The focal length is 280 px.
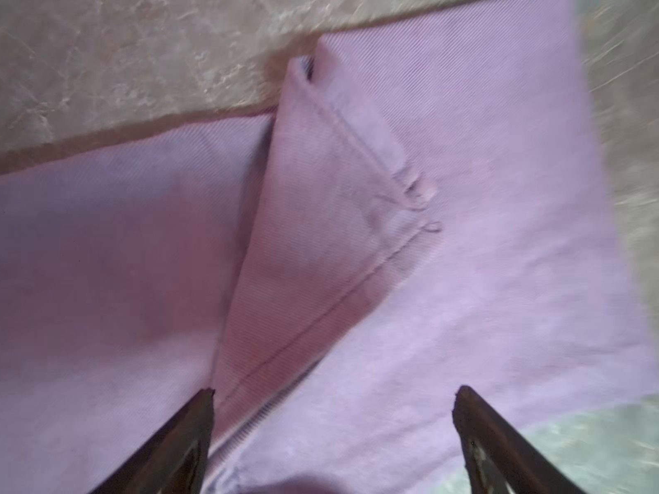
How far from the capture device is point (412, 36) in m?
0.160

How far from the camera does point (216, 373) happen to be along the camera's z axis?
0.138 meters

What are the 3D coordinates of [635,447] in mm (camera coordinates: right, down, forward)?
(220, 135, 195)

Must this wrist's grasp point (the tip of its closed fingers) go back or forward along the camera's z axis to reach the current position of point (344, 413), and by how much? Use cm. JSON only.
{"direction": "forward", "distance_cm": 6.2}

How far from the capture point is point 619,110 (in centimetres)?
19.2

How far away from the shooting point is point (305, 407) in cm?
15.5

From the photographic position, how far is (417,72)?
162 mm

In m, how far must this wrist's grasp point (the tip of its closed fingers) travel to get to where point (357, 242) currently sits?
0.067

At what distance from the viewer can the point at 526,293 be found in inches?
6.86

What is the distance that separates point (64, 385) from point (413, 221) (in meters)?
0.187

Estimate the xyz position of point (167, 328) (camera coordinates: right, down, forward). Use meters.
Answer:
(-0.084, 0.040, 0.147)

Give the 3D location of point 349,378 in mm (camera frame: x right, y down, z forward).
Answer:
(11, 70, 158)

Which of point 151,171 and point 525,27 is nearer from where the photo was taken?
point 151,171

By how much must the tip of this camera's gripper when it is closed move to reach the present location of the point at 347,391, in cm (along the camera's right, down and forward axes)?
(0.8, 2.7, 6.2)

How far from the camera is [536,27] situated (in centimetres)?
17.8

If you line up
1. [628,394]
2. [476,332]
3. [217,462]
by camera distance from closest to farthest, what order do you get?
1. [217,462]
2. [476,332]
3. [628,394]

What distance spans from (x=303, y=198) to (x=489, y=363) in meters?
0.147

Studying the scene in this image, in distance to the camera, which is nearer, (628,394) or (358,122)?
(358,122)

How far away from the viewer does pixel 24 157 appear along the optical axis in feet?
0.450

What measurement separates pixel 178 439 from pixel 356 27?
0.196 meters

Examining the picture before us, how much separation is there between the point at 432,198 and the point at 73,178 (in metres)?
0.190

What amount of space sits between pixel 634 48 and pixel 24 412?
1.401ft

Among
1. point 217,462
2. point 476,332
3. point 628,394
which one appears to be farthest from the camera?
point 628,394

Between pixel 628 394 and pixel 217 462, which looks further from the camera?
pixel 628 394

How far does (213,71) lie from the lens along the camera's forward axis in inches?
5.93

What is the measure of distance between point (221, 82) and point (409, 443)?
22.0 cm

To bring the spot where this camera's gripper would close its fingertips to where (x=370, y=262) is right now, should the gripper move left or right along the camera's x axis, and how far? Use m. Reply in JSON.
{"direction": "right", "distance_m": 0.018}
